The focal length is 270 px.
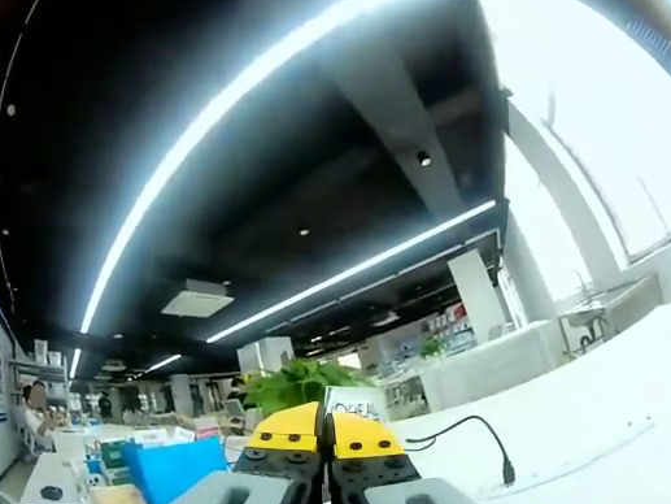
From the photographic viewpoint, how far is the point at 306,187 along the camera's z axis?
8.987 feet

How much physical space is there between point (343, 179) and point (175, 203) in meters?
1.705

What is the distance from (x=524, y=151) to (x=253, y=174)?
267.8 centimetres

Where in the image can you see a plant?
(296, 382)

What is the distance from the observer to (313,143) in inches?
90.85

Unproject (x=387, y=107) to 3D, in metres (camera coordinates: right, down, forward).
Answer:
(0.431, -1.237, 2.082)

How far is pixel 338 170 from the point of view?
8.718 ft

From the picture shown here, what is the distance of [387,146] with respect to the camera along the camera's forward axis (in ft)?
8.025

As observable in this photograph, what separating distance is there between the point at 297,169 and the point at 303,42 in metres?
1.338

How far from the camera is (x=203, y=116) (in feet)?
4.867

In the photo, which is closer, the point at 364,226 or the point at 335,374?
the point at 335,374

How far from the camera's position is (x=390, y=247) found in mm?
4030

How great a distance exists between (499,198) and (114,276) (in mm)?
5641

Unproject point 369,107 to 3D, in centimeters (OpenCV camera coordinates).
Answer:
(27.2, -120.4, 204.6)

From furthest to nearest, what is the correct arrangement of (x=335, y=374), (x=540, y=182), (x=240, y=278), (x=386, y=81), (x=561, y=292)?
(x=240, y=278) > (x=561, y=292) > (x=540, y=182) > (x=386, y=81) > (x=335, y=374)

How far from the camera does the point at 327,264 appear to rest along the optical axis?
160.13 inches

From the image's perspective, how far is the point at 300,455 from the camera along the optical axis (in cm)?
6.1

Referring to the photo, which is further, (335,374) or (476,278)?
(476,278)
